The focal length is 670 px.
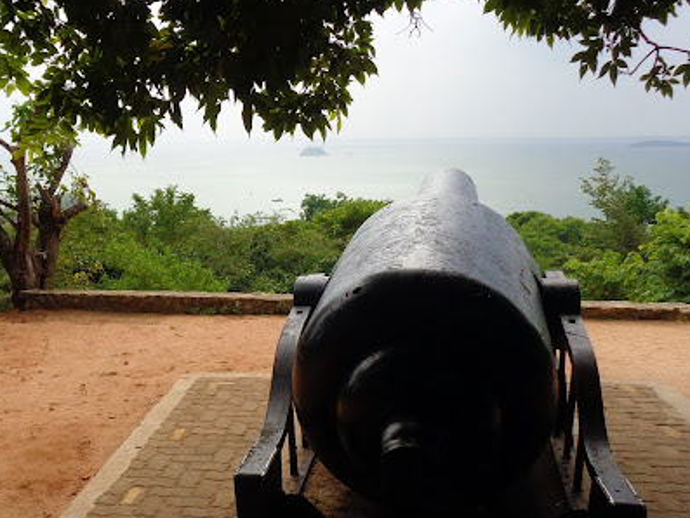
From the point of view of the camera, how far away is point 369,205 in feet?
67.3

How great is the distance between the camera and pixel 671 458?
437 cm

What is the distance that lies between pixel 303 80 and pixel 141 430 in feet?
8.85

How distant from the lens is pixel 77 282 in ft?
40.0

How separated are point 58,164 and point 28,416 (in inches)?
214

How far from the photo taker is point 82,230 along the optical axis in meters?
13.1

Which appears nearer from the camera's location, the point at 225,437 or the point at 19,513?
the point at 19,513

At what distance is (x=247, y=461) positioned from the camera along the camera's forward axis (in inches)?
121

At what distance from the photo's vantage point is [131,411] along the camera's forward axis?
211 inches

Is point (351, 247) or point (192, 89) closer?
point (192, 89)

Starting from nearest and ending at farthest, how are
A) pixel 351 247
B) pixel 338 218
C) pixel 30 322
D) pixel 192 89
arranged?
pixel 192 89 → pixel 351 247 → pixel 30 322 → pixel 338 218

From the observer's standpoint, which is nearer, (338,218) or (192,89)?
(192,89)

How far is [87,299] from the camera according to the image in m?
9.15

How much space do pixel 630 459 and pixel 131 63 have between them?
3.73m

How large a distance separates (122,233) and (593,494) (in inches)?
547

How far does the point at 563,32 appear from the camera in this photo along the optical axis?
330cm

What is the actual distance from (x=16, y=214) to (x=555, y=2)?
889 centimetres

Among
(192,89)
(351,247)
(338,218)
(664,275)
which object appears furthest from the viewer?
(338,218)

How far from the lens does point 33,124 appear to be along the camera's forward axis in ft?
9.88

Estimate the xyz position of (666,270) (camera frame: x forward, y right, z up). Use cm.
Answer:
(1160, 532, -20)

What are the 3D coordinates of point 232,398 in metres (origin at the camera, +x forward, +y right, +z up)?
(5.33, -0.91, -1.12)

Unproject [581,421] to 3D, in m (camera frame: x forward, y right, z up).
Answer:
(3.41, 1.16, -0.81)

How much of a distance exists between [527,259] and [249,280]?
37.9 feet
